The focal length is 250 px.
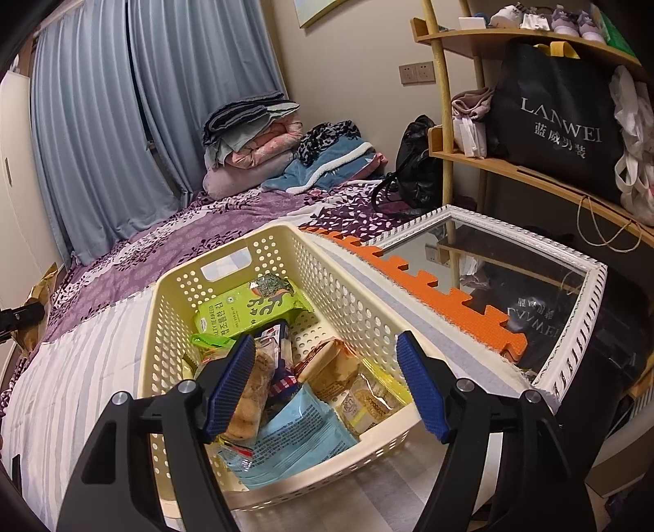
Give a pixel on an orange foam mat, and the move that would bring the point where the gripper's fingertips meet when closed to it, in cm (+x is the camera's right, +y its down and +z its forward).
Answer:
(429, 286), offset (13.9, -1.4, 19.0)

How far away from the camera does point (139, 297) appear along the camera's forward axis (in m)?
0.632

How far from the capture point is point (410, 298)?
0.305 meters

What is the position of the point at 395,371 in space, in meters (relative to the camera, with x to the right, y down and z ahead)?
(0.051, 0.074, 0.169)

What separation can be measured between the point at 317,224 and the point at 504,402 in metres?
0.767

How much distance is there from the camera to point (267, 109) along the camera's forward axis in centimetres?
111.3

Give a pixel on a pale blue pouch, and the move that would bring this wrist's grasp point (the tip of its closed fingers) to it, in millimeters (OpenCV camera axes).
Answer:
(294,438), offset (-23, 79, 16)

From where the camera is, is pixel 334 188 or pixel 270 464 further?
pixel 334 188

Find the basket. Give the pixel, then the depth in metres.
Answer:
[319,262], 0.244 metres

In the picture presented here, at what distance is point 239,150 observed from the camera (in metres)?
1.174

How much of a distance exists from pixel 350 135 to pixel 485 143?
836 millimetres

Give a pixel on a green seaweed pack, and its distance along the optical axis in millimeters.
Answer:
(245, 310), 293 millimeters

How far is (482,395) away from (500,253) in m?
0.396

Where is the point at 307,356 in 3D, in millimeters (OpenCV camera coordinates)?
(-19, 87, 244)

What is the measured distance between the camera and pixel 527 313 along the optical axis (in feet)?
0.799

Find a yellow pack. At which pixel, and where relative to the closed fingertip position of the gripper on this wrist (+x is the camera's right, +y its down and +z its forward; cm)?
(368, 397), offset (3.0, 5.7, 3.8)

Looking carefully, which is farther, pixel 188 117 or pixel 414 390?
pixel 188 117

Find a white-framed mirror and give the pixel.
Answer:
[580,339]

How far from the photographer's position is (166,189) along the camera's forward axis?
4.103 ft

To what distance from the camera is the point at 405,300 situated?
303 millimetres

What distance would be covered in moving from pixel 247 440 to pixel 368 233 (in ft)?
2.068

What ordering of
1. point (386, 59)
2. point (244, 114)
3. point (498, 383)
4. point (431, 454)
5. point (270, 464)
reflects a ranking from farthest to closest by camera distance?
point (244, 114) → point (386, 59) → point (498, 383) → point (431, 454) → point (270, 464)

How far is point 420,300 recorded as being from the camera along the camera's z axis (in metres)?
0.299
